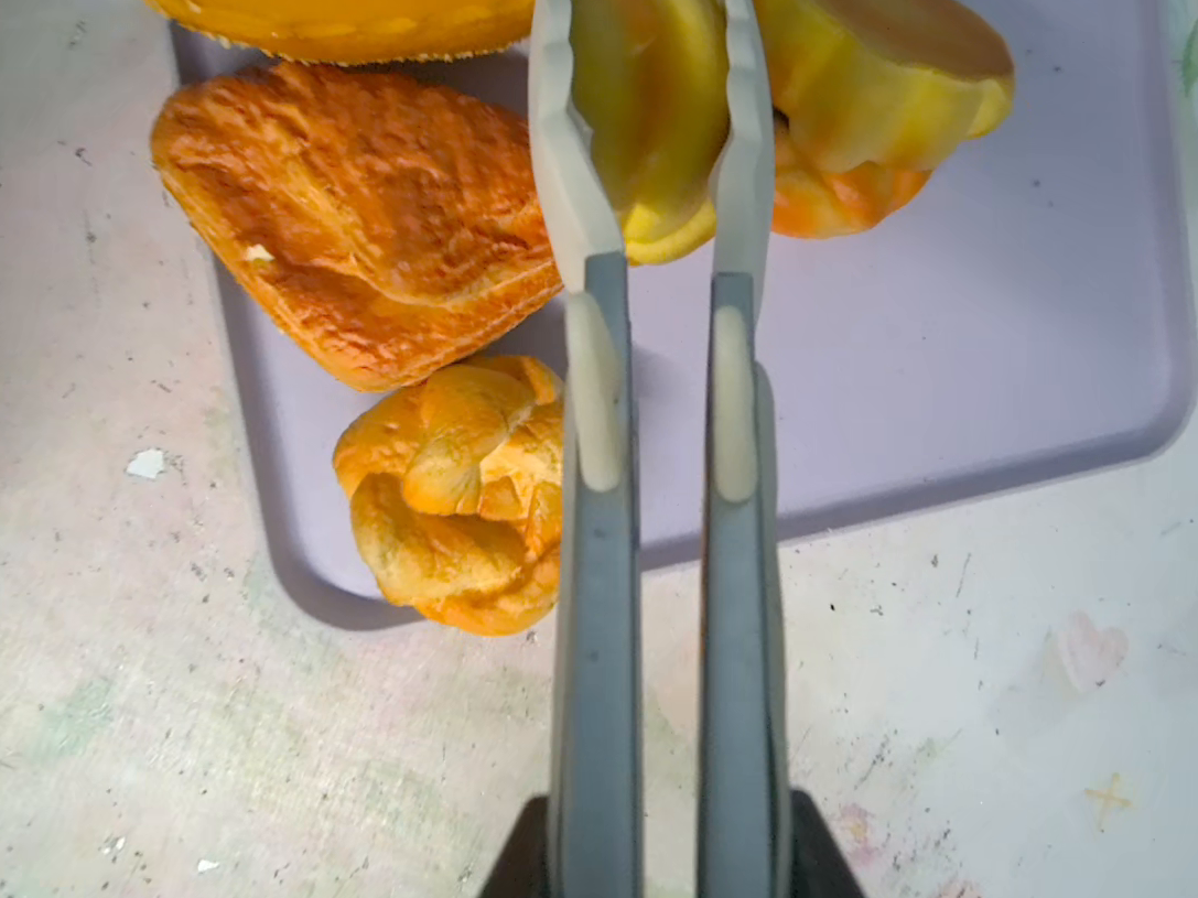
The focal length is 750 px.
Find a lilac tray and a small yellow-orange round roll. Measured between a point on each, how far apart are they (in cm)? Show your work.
Lilac tray: at (981, 341), depth ≈ 31.5 cm
Small yellow-orange round roll: at (452, 461), depth ≈ 22.5 cm
Difference in the image plane ≈ 20.3 cm
Depth difference = 31.5 - 22.5 = 9.0 cm
Distance = √(difference in the image plane² + depth difference²) = √(20.3² + 9.0²) = 22.2 cm
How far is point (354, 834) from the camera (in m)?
0.28
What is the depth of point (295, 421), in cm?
26.5
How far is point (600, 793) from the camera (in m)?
0.07
